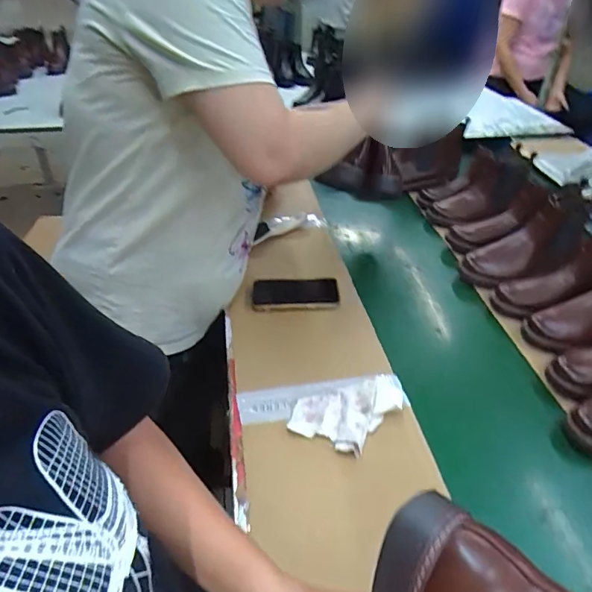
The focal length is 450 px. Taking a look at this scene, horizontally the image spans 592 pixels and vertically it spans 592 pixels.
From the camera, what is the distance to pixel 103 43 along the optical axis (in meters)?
0.56

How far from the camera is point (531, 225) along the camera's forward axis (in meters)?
0.90

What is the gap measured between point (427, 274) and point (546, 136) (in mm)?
846

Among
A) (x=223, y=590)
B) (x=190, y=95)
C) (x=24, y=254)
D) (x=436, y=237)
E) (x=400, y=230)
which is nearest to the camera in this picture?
(x=24, y=254)

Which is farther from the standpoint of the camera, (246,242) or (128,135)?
(246,242)

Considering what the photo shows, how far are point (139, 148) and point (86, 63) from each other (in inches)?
4.45

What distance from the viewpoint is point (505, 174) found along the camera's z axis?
1.08m

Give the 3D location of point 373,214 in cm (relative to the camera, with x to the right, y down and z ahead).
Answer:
(21.4, -22.4, 124.3)

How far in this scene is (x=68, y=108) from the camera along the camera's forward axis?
0.60m

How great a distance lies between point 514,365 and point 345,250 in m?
0.42

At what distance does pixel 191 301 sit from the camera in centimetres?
71.8

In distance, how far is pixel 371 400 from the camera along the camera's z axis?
0.65 m

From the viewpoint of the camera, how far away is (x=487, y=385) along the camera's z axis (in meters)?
0.81

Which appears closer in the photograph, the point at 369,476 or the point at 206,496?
the point at 206,496

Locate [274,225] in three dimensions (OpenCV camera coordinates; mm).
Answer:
(-52, -168, 1078)

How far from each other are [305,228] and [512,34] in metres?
1.73

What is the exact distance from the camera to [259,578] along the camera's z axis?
35.5 centimetres

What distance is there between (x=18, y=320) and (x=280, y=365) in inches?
22.84

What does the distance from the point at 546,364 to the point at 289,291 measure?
1.493ft

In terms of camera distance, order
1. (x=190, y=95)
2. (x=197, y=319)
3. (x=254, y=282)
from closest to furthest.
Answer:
(x=190, y=95)
(x=197, y=319)
(x=254, y=282)

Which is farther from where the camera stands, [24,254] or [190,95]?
[190,95]

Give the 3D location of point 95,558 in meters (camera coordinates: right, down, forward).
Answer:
(-0.096, 0.126, 0.217)

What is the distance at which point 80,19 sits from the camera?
56.6cm
